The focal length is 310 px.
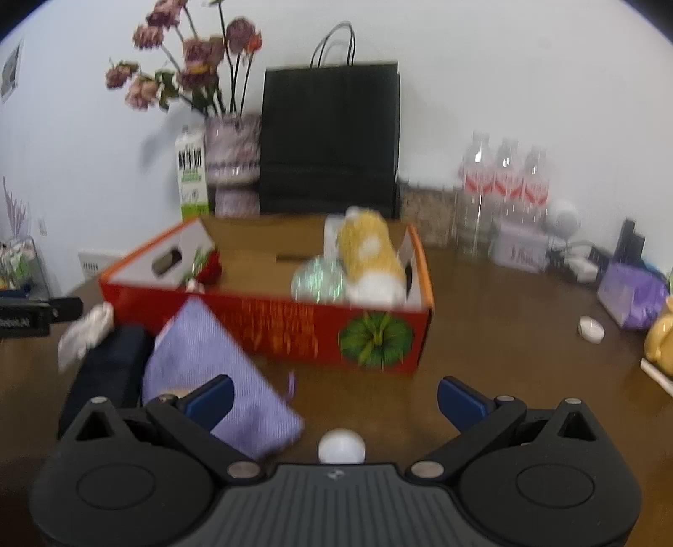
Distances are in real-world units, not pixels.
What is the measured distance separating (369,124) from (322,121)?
3.34 inches

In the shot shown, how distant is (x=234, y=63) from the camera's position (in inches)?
17.44

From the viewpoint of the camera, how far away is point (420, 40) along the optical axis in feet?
1.445

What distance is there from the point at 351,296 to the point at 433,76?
0.519 meters

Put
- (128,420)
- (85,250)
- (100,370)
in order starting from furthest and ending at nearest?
(85,250) > (100,370) > (128,420)

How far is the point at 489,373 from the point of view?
0.878 feet

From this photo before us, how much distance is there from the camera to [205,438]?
6.5cm

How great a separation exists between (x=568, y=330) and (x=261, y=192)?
57.2cm

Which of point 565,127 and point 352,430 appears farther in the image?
point 565,127

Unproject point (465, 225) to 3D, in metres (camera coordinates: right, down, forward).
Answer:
(0.222, -0.135, 0.502)

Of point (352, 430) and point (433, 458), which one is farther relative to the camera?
point (352, 430)

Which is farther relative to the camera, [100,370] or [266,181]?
[266,181]

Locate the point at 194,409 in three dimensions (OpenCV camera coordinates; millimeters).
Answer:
(-48, 35, 93)

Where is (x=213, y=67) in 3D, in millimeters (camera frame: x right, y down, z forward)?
(-218, -416, 404)

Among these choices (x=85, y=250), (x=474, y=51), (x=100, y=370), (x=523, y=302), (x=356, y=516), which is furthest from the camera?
(x=85, y=250)

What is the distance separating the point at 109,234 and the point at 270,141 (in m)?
0.794

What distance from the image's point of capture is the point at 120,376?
0.685ft

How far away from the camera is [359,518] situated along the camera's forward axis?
0.142 ft

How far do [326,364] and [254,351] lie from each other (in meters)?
0.065

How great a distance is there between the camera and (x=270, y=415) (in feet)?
0.695

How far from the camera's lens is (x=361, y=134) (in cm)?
48.0

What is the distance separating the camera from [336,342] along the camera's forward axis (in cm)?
25.1

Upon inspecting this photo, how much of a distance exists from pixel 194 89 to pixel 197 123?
10.2 cm
